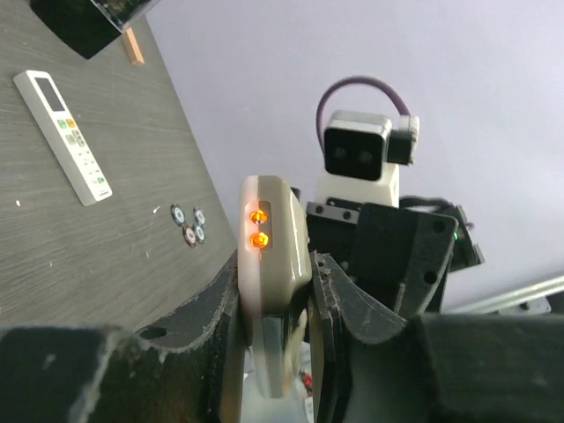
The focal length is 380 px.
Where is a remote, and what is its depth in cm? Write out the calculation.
Location: (37, 88)
Edge pixels: (27, 70), (98, 200)
Size in the image = √((98 − 27)² + (200 − 70)²) = 148 px
Actual size ≈ 14.9 cm
Distance = focal length × actual size ÷ size in the image = 380 × 14.9 ÷ 148 = 38.3 cm
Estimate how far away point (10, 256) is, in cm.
31.6
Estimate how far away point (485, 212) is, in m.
0.829
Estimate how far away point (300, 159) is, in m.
0.858
